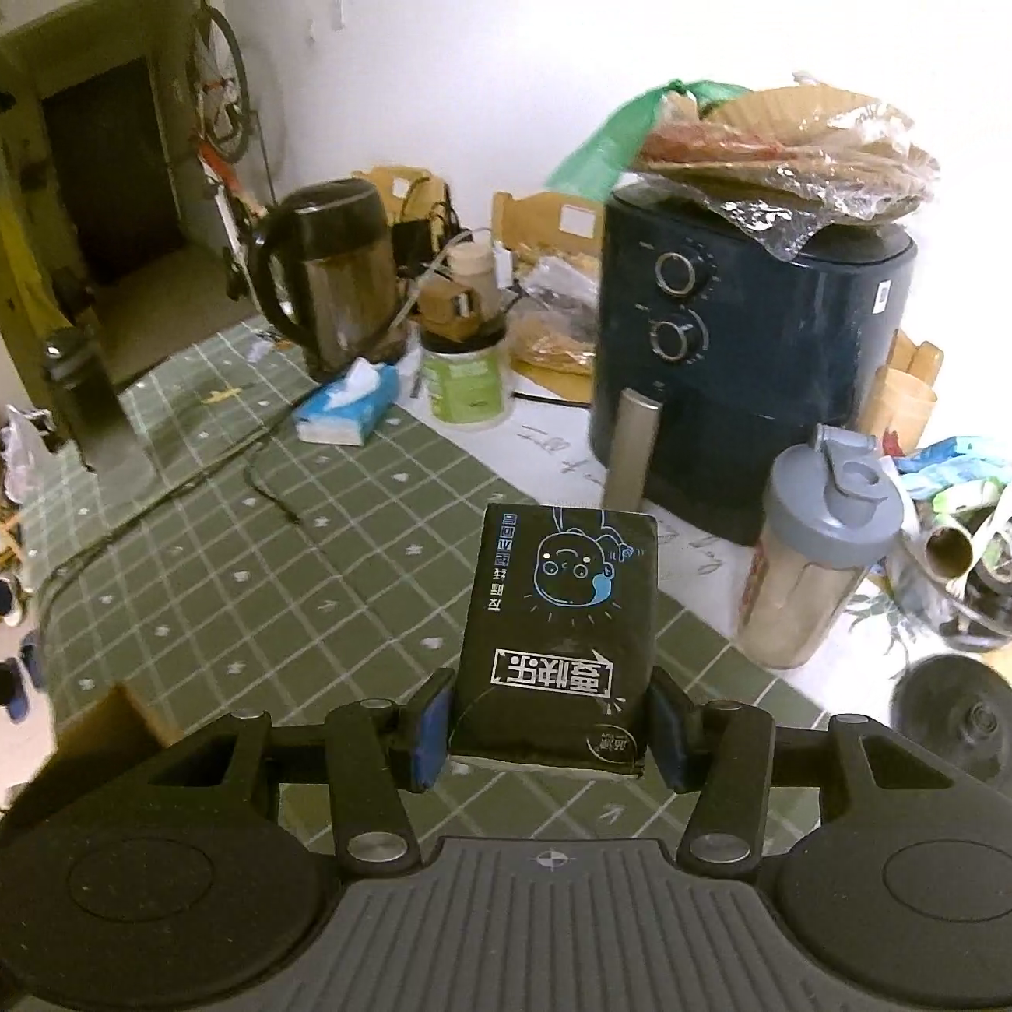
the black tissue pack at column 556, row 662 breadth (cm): 5
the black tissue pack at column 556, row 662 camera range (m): 0.14
